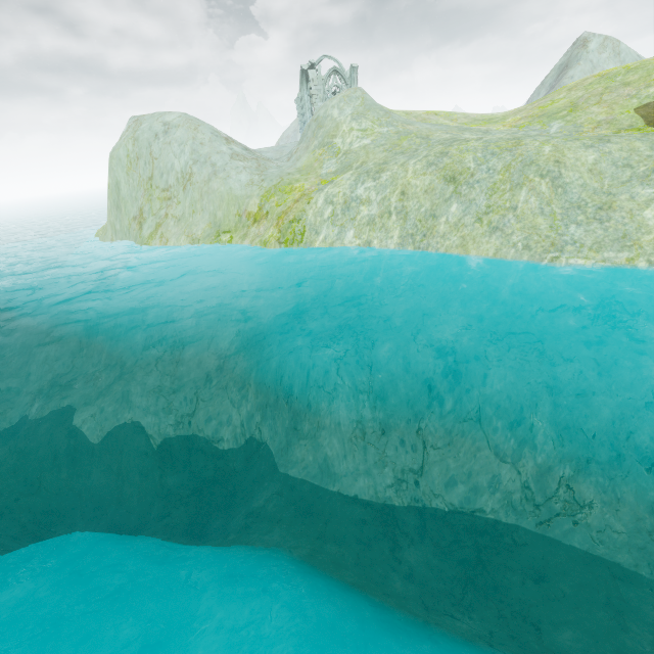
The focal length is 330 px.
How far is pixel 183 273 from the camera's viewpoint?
19.9 meters

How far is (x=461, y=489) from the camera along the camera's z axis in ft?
34.7

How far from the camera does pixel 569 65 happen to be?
1889 inches

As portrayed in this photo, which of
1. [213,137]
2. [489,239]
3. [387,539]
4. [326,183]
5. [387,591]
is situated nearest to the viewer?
[387,591]

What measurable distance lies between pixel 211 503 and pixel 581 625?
1251 centimetres

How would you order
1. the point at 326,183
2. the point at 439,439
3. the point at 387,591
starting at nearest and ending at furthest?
1. the point at 387,591
2. the point at 439,439
3. the point at 326,183

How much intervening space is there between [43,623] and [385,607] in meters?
5.66

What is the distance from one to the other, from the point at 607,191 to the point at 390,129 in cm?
1251

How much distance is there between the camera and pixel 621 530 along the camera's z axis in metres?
8.12

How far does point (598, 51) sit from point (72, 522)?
74795 millimetres

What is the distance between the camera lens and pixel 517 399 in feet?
32.5

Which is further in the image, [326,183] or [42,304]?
[42,304]

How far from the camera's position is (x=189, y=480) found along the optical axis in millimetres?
14953

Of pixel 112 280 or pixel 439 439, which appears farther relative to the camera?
pixel 112 280

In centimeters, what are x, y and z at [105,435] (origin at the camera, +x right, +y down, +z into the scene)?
(-1059, 521, 1566)

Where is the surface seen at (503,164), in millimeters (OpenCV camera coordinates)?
(7252, -6706, 13453)

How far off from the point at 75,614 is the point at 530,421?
1100cm

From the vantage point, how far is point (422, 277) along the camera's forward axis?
13.6 metres

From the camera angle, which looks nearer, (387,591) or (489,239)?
(387,591)

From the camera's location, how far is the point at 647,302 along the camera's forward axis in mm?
9438

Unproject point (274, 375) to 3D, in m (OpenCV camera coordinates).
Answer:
(-2.20, 2.03, 13.65)

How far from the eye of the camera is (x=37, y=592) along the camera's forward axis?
5.39 meters

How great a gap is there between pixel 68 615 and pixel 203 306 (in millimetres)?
14986
